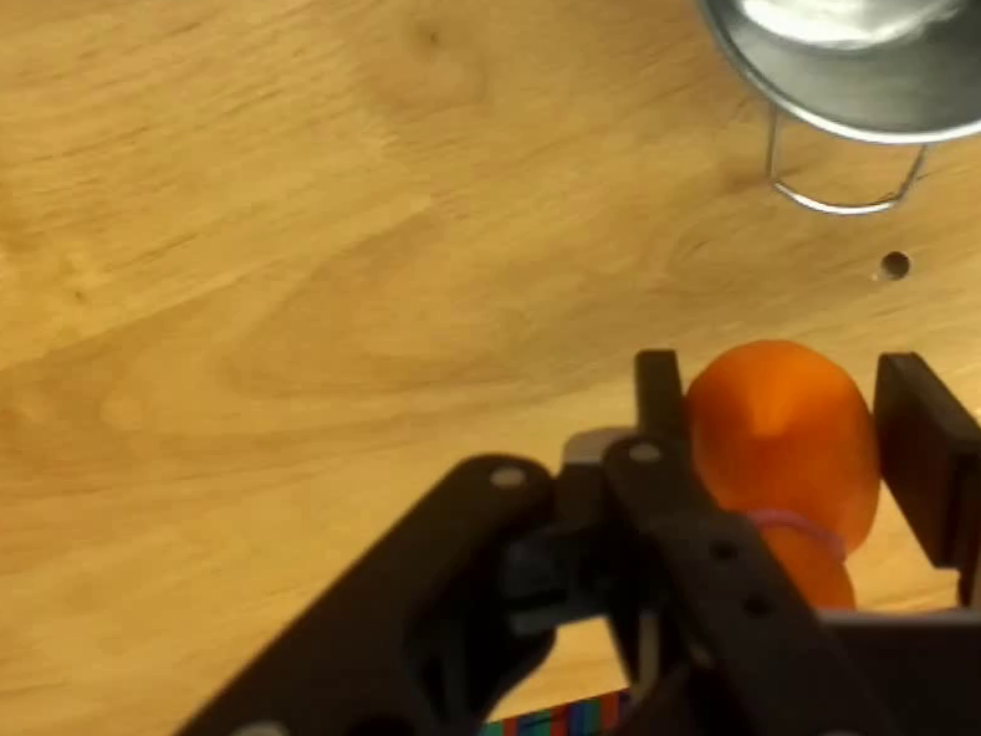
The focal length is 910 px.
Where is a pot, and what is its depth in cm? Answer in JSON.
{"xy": [938, 105], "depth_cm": 19.5}
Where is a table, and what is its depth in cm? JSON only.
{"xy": [185, 175], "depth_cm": 26.5}
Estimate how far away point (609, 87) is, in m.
0.251
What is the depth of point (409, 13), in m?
0.241
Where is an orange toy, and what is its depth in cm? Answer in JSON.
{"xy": [786, 443], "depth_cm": 14.4}
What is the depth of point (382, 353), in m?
0.295
